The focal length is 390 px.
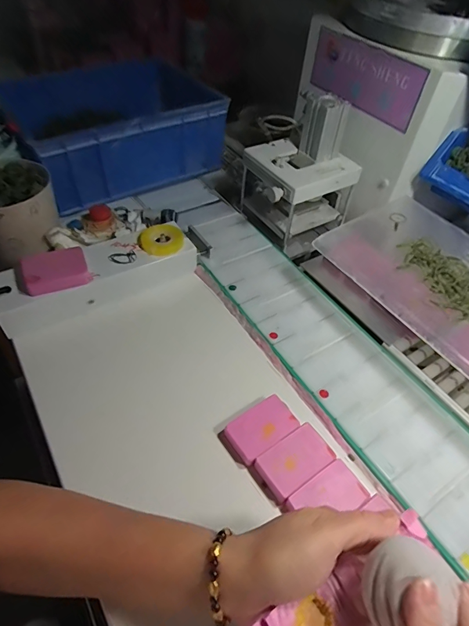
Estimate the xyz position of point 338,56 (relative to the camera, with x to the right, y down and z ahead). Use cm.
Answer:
(15.3, -37.7, 57.2)

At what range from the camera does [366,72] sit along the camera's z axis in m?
0.543

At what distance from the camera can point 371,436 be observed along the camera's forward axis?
0.407 meters

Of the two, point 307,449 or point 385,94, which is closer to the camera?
point 307,449

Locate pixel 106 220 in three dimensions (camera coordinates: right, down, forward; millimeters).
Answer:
(-182, -132, 556)

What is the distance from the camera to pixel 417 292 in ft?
1.373

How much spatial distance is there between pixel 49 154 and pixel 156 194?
0.197m

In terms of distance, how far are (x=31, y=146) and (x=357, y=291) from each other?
1.659 ft

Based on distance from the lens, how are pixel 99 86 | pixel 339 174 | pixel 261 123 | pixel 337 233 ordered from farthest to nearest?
pixel 99 86, pixel 261 123, pixel 339 174, pixel 337 233

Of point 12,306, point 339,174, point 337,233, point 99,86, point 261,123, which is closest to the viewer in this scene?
point 12,306

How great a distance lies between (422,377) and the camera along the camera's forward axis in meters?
0.470

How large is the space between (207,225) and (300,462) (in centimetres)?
39.5

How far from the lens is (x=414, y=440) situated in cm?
40.6

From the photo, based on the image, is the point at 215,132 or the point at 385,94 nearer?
the point at 385,94

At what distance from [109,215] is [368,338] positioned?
39.4cm

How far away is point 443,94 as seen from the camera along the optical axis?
1.563 feet

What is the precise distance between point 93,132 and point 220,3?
0.768 meters

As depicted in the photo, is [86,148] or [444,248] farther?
[86,148]

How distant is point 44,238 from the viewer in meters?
0.503

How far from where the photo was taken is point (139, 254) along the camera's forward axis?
20.35 inches

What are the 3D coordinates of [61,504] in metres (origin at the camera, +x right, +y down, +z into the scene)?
(-0.128, 0.143, 0.290)

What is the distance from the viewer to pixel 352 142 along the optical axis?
1.892 feet

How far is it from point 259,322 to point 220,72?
0.949m
